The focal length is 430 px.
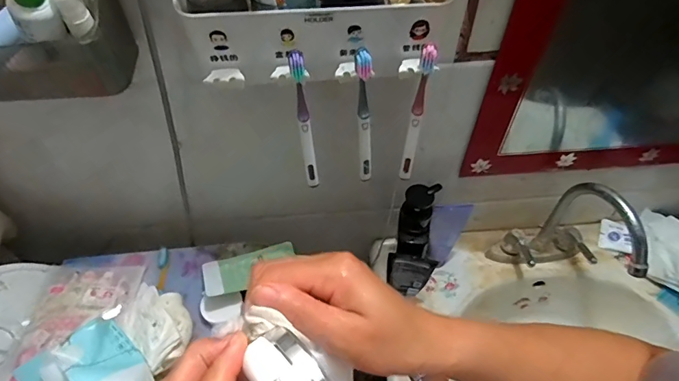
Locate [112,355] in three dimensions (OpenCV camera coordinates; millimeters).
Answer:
(-275, 200, 517)

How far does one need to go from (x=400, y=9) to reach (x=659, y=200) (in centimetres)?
75.1

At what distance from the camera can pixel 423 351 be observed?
25.6 centimetres

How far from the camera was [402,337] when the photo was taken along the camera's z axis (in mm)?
250

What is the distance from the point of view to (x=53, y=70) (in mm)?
399

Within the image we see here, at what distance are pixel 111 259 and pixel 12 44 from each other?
0.38 metres

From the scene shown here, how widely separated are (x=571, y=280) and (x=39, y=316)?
2.867ft

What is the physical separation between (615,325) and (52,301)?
3.076 ft

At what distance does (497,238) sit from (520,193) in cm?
10.5

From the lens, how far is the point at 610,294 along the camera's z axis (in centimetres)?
78.8

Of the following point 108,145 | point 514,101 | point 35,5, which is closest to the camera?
point 35,5

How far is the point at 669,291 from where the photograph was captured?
762 millimetres

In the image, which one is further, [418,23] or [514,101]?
[514,101]

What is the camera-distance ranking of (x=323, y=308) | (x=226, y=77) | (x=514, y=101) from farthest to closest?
1. (x=514, y=101)
2. (x=226, y=77)
3. (x=323, y=308)

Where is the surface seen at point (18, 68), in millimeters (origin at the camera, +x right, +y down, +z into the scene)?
(-295, -113, 393)

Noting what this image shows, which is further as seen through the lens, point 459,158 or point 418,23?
point 459,158

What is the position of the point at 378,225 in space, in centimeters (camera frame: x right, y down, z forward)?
(7.7, 6.9, 84.9)

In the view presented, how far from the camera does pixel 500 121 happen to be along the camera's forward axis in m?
0.61

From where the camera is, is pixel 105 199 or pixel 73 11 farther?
pixel 105 199

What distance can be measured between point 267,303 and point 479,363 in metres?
0.14

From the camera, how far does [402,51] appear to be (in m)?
0.42

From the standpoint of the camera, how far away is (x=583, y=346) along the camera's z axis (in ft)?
1.10

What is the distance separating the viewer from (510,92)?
1.842 ft
